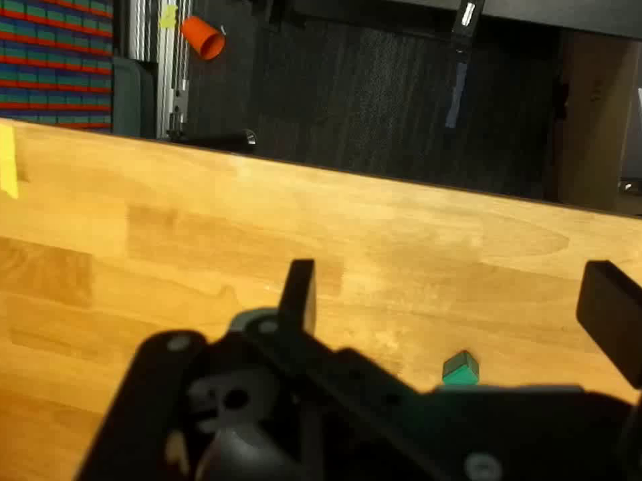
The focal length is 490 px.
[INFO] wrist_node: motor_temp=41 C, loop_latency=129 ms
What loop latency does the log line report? The log line reports a loop latency of 129 ms.
Need depth of the green block at [461, 368] from the camera. Measure in m. Around 0.52 m.
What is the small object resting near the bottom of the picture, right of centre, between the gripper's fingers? A small green block
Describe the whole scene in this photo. A black robotic gripper reaches over a light wooden tabletop, with a small green block between its fingers. Beyond the table's edge is a dark floor area with an orange cup-like object lying near a metal frame. Strips of yellow tape and a red, green and blue patterned surface can be seen toward the left.
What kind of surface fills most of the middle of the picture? A light wooden tabletop
